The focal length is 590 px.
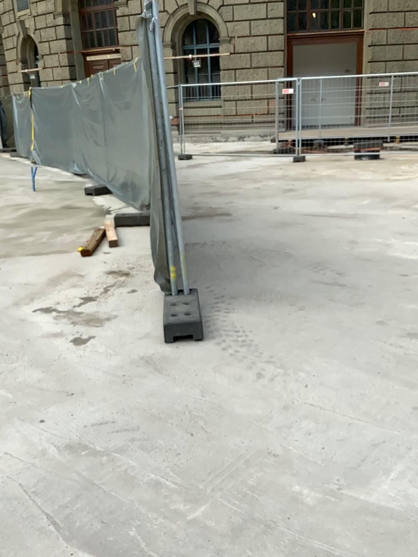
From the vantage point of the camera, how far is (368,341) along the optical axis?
360 cm

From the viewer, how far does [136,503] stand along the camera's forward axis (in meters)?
2.20

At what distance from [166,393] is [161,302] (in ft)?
3.79

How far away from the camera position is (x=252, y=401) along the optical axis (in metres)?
2.94

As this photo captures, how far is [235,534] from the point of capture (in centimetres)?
202

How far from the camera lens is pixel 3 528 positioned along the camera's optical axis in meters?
2.10

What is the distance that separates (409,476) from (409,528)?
314 millimetres

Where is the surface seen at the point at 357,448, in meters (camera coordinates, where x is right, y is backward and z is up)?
(0.64, -2.50, -0.73)

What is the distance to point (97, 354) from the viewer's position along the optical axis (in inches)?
139

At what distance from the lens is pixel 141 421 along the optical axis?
2786 millimetres

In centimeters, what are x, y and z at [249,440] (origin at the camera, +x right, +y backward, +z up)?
(18, -261, -72)

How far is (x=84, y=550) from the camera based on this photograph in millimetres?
1977

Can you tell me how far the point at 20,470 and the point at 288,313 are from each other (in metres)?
2.20

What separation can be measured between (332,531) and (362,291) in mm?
2700

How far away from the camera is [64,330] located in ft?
12.9

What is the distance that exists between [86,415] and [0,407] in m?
0.46

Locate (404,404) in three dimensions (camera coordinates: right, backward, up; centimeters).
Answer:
(95, -285, -61)
